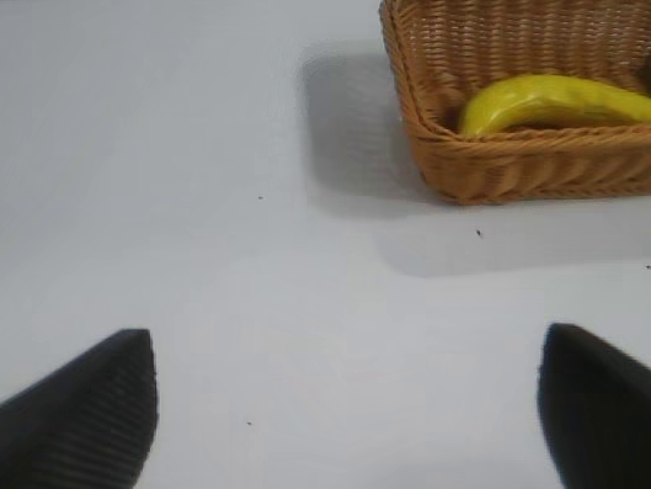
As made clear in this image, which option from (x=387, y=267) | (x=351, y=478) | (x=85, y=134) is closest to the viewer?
(x=351, y=478)

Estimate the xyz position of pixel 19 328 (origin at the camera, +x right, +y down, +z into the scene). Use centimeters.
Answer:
(-17.5, 4.8, 37.6)

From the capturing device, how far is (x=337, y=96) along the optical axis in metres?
0.507

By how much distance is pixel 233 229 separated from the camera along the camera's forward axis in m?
0.420

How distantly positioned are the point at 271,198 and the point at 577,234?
0.679ft

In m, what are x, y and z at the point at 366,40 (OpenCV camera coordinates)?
(0.036, -0.179, 0.556)

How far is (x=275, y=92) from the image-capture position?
0.510 metres

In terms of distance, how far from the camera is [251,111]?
19.51 inches

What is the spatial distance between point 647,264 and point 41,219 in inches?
15.53

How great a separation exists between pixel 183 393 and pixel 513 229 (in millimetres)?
232

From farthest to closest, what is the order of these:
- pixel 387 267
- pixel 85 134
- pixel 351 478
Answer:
pixel 85 134, pixel 387 267, pixel 351 478

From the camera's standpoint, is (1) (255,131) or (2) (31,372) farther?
(1) (255,131)

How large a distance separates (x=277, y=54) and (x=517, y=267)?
0.912 feet

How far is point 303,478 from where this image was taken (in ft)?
1.065

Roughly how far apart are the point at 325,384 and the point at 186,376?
7.7 cm

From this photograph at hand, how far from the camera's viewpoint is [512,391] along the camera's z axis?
353 millimetres

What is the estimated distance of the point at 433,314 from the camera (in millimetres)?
381

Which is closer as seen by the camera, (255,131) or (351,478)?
(351,478)

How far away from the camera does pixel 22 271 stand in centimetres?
39.9

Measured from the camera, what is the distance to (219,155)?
0.463m

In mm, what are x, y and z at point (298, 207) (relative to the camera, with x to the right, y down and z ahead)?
(-18, -25, 433)

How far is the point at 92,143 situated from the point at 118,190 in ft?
0.177

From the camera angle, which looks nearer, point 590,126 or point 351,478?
point 351,478
